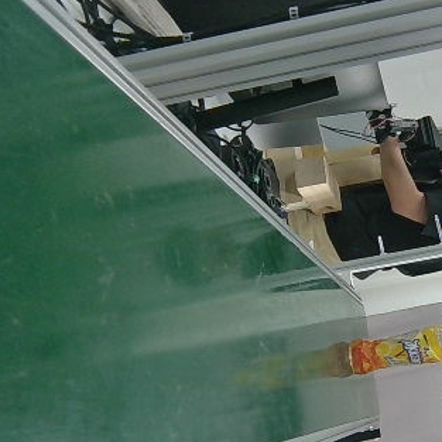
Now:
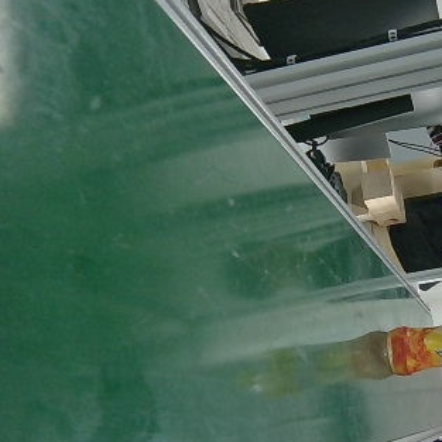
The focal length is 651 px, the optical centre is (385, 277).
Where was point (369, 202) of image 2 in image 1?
[303, 190]
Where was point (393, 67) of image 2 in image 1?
[295, 46]
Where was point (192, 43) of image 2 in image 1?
[27, 8]
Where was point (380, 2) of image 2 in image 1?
out of view
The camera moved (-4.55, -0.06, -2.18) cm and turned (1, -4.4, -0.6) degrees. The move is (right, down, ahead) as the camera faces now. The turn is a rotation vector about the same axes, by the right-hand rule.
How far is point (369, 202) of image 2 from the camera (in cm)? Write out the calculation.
Same point in image 1: (303, 190)
Lens distortion: small
With the camera's turn undone = (303, 190) rotated by (-1, 4.4, 0.6) degrees = (354, 201)
Parallax in x = 354 − 369 = -15 px
Pixels from centre = 354 − 385 = -31 px
Depth = (focal length × move right − pixels from centre × move ahead) / parallax = (651 × (-4.55) − (-31) × (-2.18)) / (-15) = (-2962.05 − 67.58) / (-15) = -3029.63 / (-15) = 202.0 cm
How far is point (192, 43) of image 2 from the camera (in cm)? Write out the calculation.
Same point in image 1: (27, 8)
Lens distortion: small
With the camera's turn undone = (27, 8) rotated by (-1, 4.4, 0.6) degrees = (94, 28)
Parallax in x = 94 − 192 = -98 px
Pixels from centre = 94 − 385 = -291 px
Depth = (focal length × move right − pixels from centre × move ahead) / parallax = (651 × (-4.55) − (-291) × (-2.18)) / (-98) = (-2962.05 − 634.38) / (-98) = -3596.43 / (-98) = 36.7 cm
